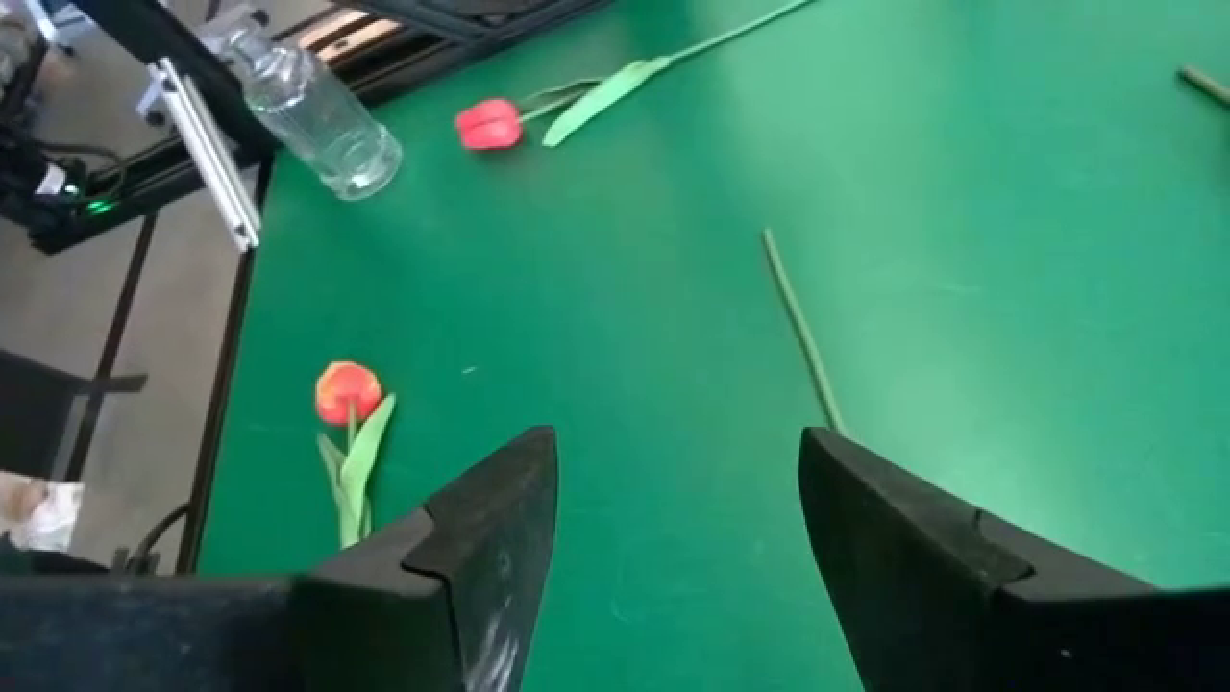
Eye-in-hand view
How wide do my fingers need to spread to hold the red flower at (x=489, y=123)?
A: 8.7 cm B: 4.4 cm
B
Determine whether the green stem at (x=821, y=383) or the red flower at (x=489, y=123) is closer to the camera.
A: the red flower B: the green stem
B
